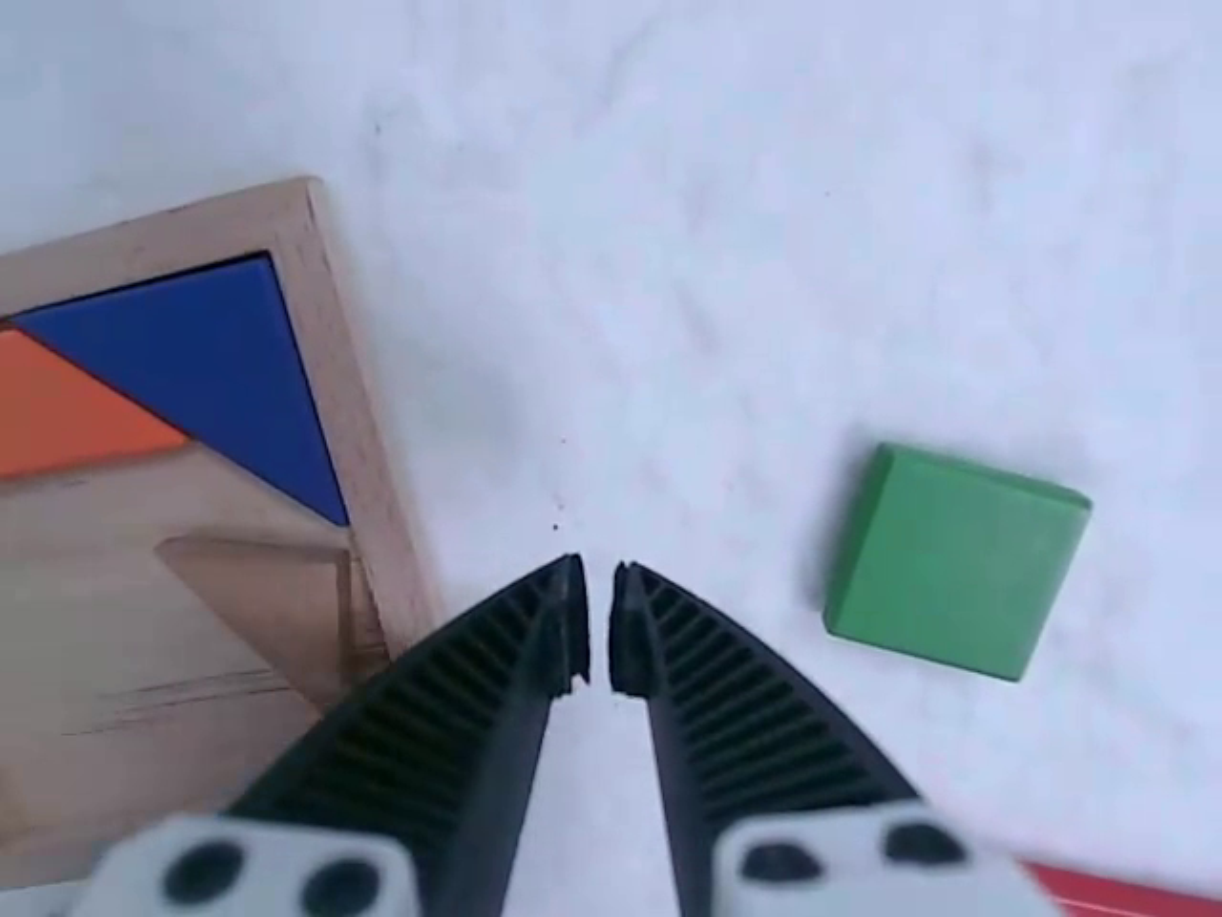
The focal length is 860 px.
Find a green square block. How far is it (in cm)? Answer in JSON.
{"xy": [955, 556], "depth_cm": 14.9}
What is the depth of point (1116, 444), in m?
0.151
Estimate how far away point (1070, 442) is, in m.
0.151
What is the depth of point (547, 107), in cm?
14.1
